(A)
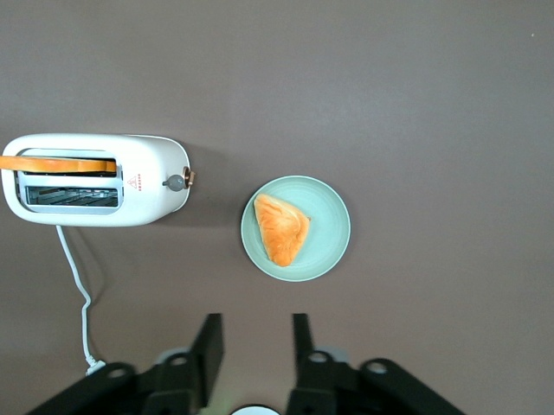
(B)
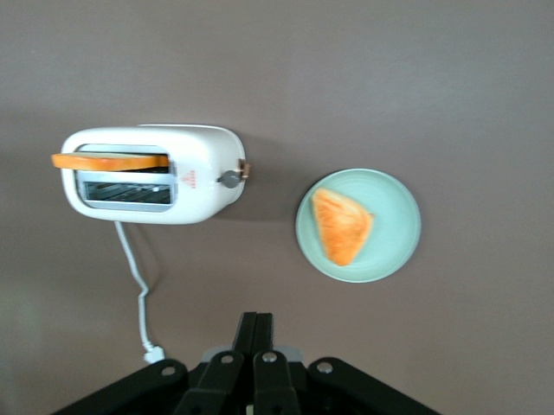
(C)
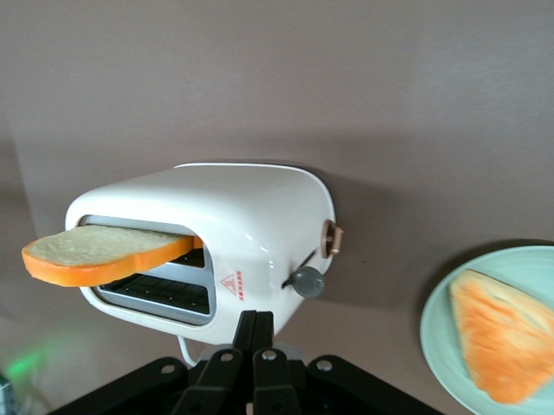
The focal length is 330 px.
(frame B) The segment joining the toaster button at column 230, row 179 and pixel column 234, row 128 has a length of 15.8 centimeters.
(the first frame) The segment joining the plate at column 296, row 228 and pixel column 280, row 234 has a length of 3.1 centimeters.
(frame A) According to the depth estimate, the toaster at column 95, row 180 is 46.1 centimeters from the camera.
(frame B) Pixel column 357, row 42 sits 51.1 centimeters from the camera.
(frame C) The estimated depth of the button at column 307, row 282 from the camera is 24.1 centimeters.
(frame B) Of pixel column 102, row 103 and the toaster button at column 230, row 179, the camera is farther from pixel column 102, row 103.
